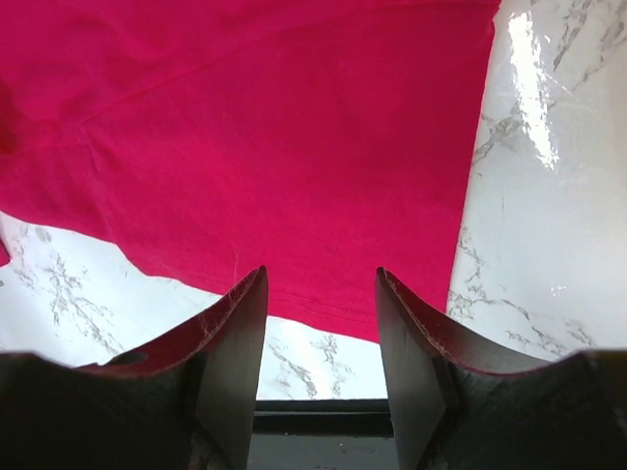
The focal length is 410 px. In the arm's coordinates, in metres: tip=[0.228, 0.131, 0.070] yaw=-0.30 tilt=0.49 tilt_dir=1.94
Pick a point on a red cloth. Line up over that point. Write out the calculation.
Red cloth: pixel (218, 123)
Where the gripper would land: (359, 209)
Gap right in the image ≈ -0.068 m
Gap up in the image ≈ 0.038 m
Image right, in the arm's axes = (cos(yaw), sin(yaw)) = (cos(-0.30), sin(-0.30)) = (0.955, -0.296)
Image up, in the arm's axes = (-sin(yaw), cos(yaw)) = (0.296, 0.955)
Move = gap right × image right + gap up × image up = -0.068 × (0.955, -0.296) + 0.038 × (0.296, 0.955) = (-0.054, 0.056) m
Goal = tip + move = (0.228, 0.131) + (-0.054, 0.056) = (0.174, 0.187) m
Length of the move = √((-0.054)² + 0.056²) = 0.078 m
Lined up to begin with (within 0.02 m)? 0.078 ≥ 0.02, so no
